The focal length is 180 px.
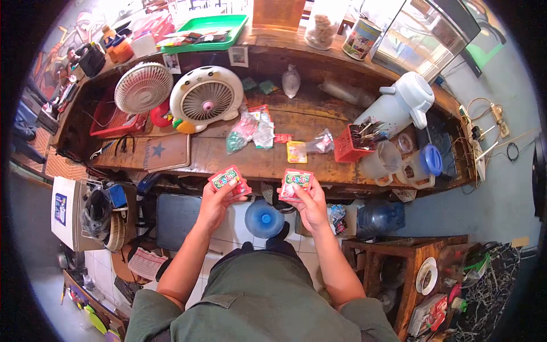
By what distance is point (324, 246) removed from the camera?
14.86 inches

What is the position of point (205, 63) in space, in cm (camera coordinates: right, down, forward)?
(-26.6, -41.7, 50.7)

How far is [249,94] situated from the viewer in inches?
27.61

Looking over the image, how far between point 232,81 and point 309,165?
417 millimetres

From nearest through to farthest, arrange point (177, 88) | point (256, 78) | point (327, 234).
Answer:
point (327, 234), point (177, 88), point (256, 78)

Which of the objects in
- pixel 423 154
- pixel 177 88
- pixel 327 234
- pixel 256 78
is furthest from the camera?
pixel 256 78

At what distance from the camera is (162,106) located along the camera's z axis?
0.59 m

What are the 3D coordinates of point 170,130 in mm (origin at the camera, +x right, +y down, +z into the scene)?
(-455, -196, 621)

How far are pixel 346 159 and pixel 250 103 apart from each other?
0.46 m

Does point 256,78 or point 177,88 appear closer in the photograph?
point 177,88

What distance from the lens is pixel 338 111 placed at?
0.75 metres

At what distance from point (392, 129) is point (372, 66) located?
0.23m

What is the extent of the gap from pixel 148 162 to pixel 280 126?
0.56m

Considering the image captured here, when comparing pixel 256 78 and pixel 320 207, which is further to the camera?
pixel 256 78

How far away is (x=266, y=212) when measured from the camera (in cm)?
122.4

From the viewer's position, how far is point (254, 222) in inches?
46.82

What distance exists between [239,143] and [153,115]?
0.44 metres

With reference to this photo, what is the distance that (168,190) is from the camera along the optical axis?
1015mm

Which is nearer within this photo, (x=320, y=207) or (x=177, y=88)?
(x=320, y=207)

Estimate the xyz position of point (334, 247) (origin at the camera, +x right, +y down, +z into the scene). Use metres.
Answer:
(0.133, 0.167, 0.374)

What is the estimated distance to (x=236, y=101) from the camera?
0.58 m

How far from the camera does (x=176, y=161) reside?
57.7 cm

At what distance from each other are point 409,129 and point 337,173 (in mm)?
602
